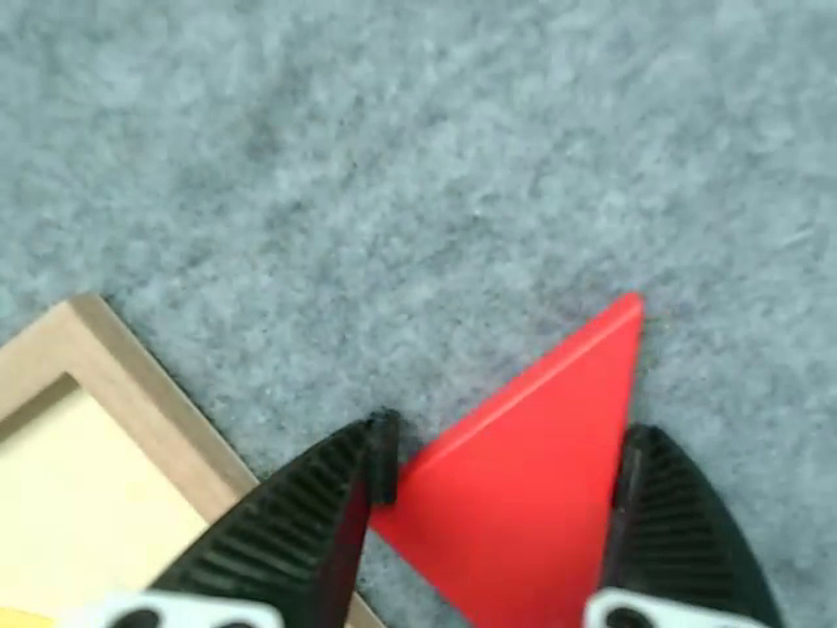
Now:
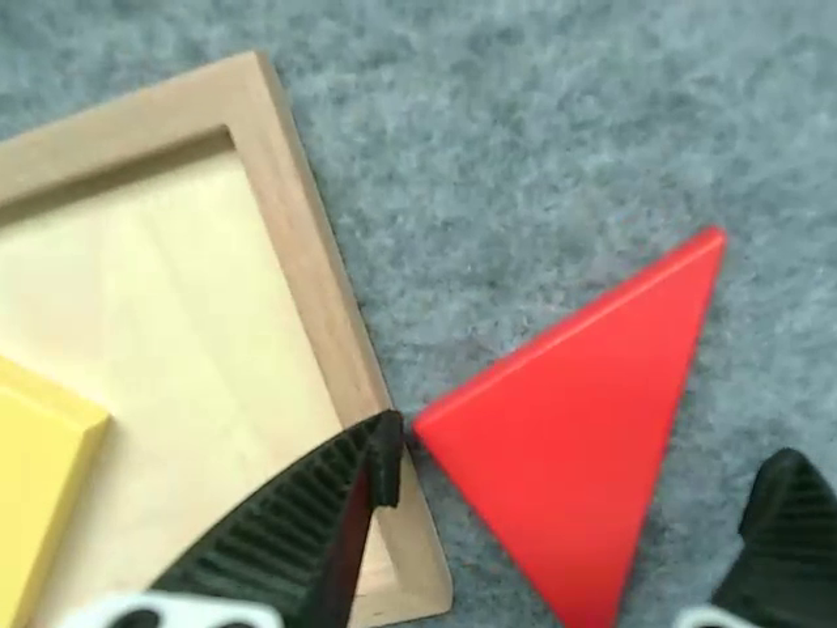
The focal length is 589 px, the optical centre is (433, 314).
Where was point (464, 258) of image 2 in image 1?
[338, 408]
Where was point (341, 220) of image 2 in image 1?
[215, 407]
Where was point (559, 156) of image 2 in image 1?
[387, 297]
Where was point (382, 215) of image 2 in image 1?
[249, 393]
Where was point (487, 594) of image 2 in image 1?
out of view
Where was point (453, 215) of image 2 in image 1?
[313, 373]
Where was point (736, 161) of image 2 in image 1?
[553, 255]
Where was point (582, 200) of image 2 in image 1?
[425, 329]
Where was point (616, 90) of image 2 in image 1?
[416, 226]
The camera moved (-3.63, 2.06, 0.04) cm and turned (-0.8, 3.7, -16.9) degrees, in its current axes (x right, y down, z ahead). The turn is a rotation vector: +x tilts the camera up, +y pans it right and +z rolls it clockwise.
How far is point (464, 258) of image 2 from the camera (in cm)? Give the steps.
Same point in image 1: (338, 408)
Lens distortion: small
Without the rotation = (338, 408) rotated by (0.8, -3.7, 16.9) degrees = (277, 363)
Shift in x = 277 − 464 = -187 px
Pixels from centre = 277 − 433 = -156 px
Depth = (focal length × move right − pixels from centre × move ahead) ÷ shift = (589 × (-3.63) − (-156) × 0.04) ÷ (-187) = (-2138.07 − (-6.24)) ÷ (-187) = -2131.83 ÷ (-187) = 11.4 cm
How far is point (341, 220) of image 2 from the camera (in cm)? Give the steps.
Same point in image 1: (215, 407)
Lens distortion: small
Without the rotation = (215, 407) rotated by (0.8, -3.7, 16.9) degrees = (154, 326)
Shift in x = 154 − 341 = -187 px
Pixels from centre = 154 − 433 = -279 px
Depth = (focal length × move right − pixels from centre × move ahead) ÷ shift = (589 × (-3.63) − (-279) × 0.04) ÷ (-187) = (-2138.07 − (-11.16)) ÷ (-187) = -2126.91 ÷ (-187) = 11.4 cm
